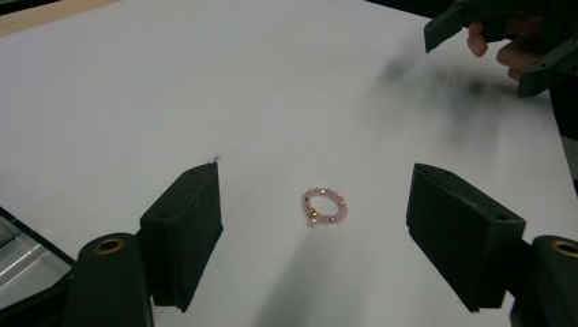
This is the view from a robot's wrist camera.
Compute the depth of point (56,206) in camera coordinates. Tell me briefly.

Point (56,206) appears at a camera distance of 16.9 cm.

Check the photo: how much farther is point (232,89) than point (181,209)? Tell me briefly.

Point (232,89) sits deeper in the scene than point (181,209), by 19.3 cm.

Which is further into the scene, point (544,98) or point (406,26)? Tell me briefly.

For point (544,98) versus point (406,26), the deeper object is point (406,26).

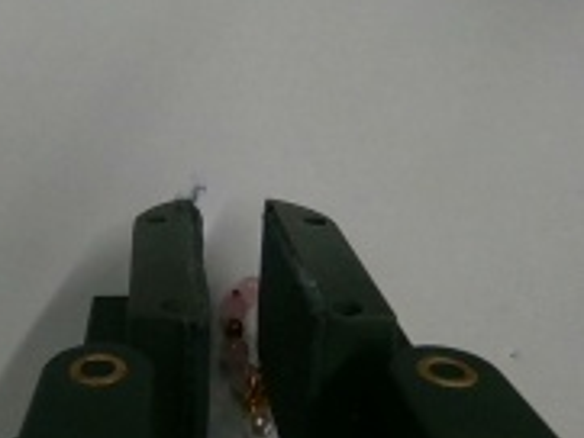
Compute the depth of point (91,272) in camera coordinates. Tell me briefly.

Point (91,272) appears at a camera distance of 11.6 cm.

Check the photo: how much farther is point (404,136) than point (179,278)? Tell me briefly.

Point (404,136) sits deeper in the scene than point (179,278), by 6.7 cm.

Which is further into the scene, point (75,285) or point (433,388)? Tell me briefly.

For point (75,285) versus point (433,388), the deeper object is point (75,285).

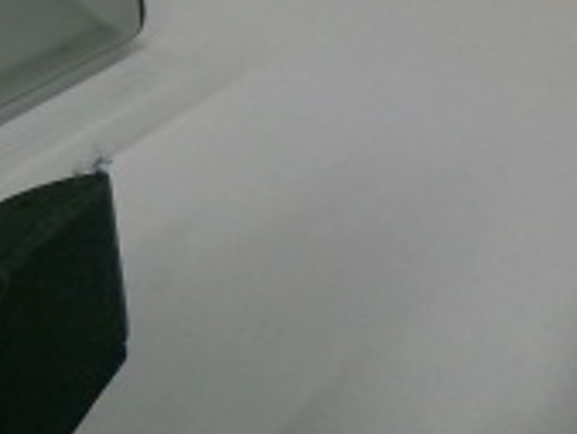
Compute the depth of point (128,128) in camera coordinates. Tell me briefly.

Point (128,128) appears at a camera distance of 18.2 cm.

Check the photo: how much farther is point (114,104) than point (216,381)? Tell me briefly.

Point (114,104) sits deeper in the scene than point (216,381), by 4.1 cm.

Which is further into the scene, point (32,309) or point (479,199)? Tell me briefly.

For point (32,309) versus point (479,199), the deeper object is point (479,199).

